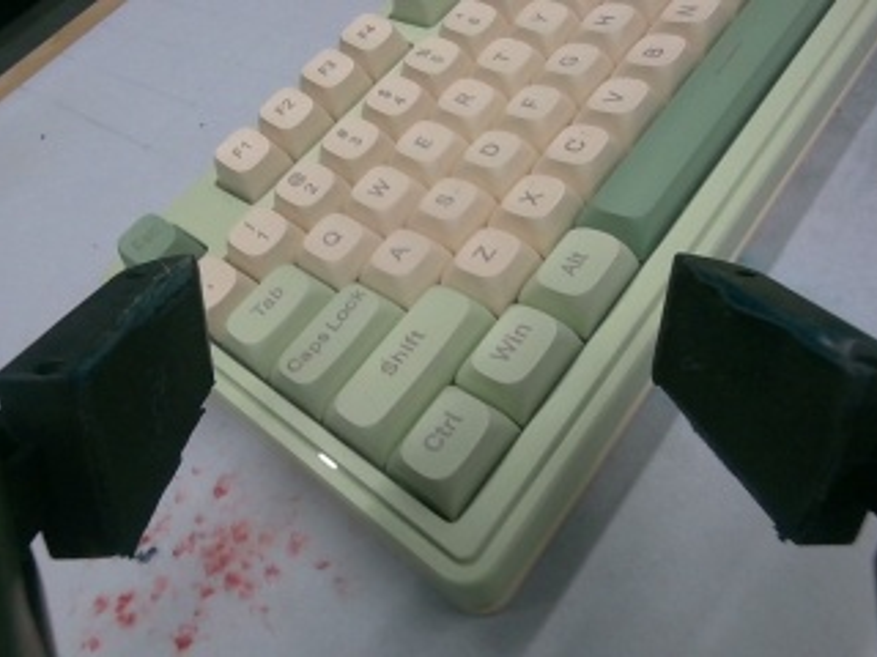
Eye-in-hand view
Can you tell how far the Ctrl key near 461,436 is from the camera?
0.11 meters.
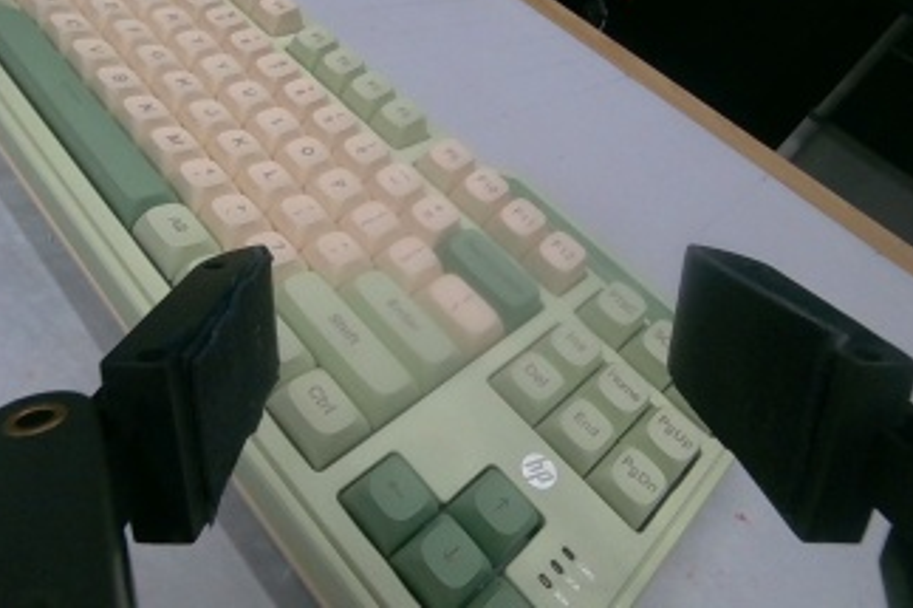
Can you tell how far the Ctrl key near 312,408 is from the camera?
0.15 meters.
